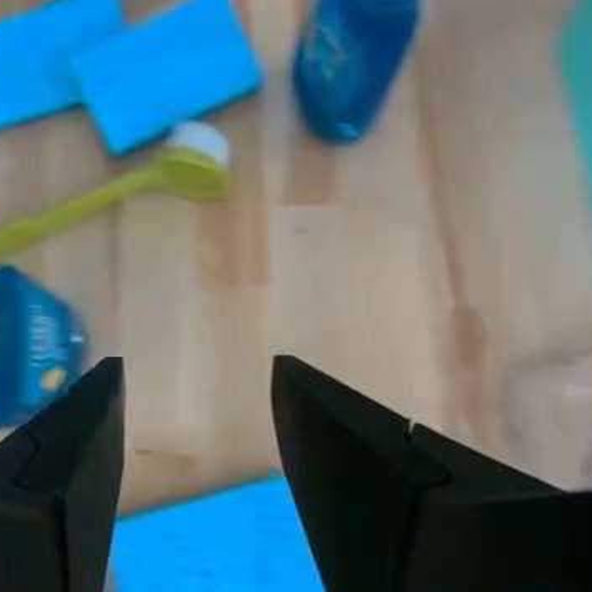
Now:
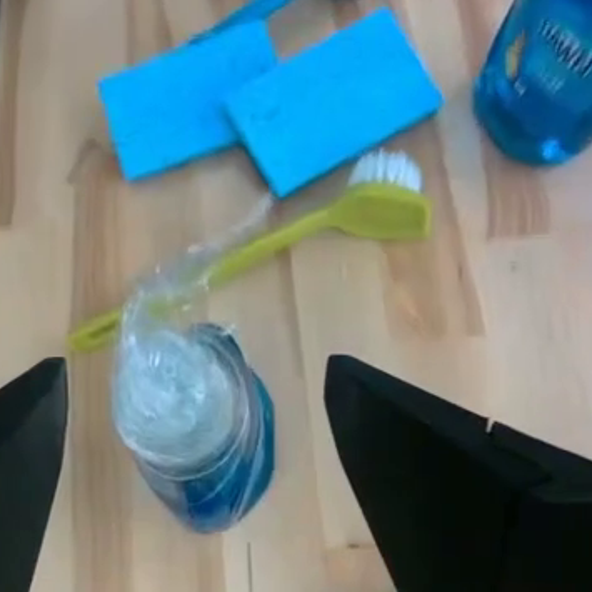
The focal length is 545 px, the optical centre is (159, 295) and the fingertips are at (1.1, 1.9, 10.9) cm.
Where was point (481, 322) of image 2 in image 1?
[267, 275]
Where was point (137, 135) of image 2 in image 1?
out of view
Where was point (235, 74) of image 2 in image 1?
[83, 39]
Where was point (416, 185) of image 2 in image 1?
[221, 155]
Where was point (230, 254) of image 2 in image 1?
[67, 204]
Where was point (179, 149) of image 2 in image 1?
[31, 104]
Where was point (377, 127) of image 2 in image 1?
[200, 99]
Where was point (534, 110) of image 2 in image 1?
[324, 96]
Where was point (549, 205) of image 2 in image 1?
[337, 179]
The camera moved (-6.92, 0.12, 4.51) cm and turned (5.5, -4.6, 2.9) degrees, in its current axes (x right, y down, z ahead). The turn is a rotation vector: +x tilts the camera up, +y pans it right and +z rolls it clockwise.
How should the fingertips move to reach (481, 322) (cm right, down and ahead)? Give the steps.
Match in image 1: (267, 275)
Lens distortion: small
Without the rotation = (267, 275) rotated by (-5.5, 4.6, -2.9) degrees = (314, 321)
Parallax in x = 314 - 481 = -167 px
Pixels from centre = 314 - 159 = 155 px
Depth = (focal length * move right - pixels from centre * move ahead) / parallax = (545 * (-6.92) - 155 * 4.51) / (-167) = (-3771.4 - 699.05) / (-167) = -4470.45 / (-167) = 26.8 cm
Right of the camera ≈ 16.0 cm
Down from the camera ≈ 1.3 cm
Offset = (right, down, depth) - fingertips = (16.0, 1.3, 26.8) - (1.1, 1.9, 10.9) = (14.9, -0.6, 15.9) cm
Between the fingers? no
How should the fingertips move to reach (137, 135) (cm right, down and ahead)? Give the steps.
Match in image 1: out of view, so can't triangulate
Estimated depth ≈ 31.6 cm
Right of the camera = (x - centre x) * depth / focal length = (137 - 159) * 31.6 / 545 = -1.3 cm
Down from the camera = (y - centre y) * depth / focal length = (135 - 295) * 31.6 / 545 = -9.3 cm
Offset = (right, down, depth) - fingertips = (-1.3, -9.3, 31.6) - (1.1, 1.9, 10.9) = (-2.4, -11.2, 20.7) cm
Between the fingers? no
